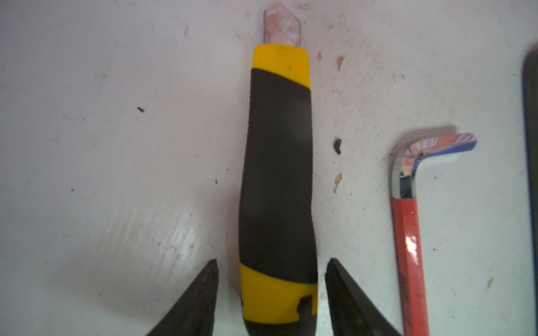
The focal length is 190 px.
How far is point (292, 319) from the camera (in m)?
0.080
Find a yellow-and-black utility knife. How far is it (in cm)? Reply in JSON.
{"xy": [277, 240], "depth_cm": 8.1}
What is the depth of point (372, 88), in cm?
11.0
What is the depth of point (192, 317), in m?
0.068
